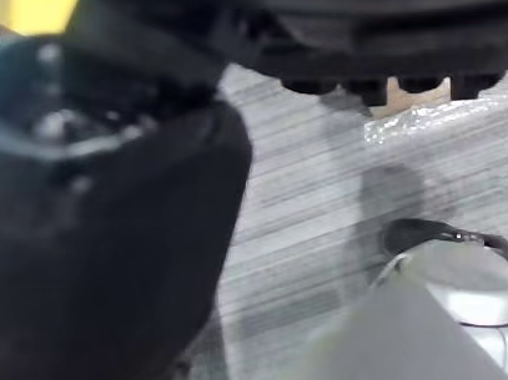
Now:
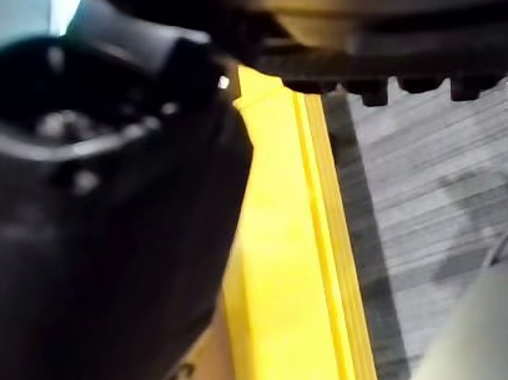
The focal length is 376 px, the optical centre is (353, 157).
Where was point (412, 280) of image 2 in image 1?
[246, 331]
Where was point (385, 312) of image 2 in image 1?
[213, 366]
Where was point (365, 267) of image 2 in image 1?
hidden
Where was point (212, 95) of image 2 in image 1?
on the gripper
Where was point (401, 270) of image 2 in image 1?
[236, 319]
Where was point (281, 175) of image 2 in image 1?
hidden
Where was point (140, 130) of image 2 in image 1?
on the gripper
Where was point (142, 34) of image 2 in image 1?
moved
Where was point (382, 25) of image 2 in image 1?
on the gripper
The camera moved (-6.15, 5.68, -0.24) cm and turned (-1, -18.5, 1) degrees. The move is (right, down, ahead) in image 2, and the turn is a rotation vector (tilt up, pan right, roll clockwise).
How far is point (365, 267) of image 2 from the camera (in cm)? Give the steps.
Match in image 1: hidden, so can't triangulate
Depth by eye ≈ 68.8 cm
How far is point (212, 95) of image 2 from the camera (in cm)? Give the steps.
Match in image 1: it moves with the camera, so can't triangulate
Depth by eye ≈ 5.9 cm
